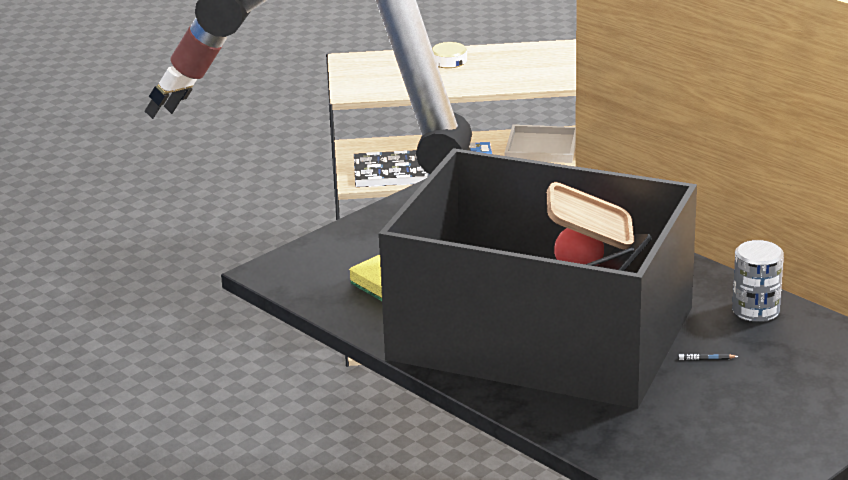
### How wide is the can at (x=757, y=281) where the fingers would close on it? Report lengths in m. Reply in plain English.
The real width of the can at (x=757, y=281) is roughly 0.07 m.

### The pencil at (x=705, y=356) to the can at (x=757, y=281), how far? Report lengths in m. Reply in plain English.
The direct distance between the pencil at (x=705, y=356) and the can at (x=757, y=281) works out to 0.15 m.

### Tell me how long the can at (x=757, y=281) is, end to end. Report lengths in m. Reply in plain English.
The object referred to as the can at (x=757, y=281) is roughly 0.13 m long.

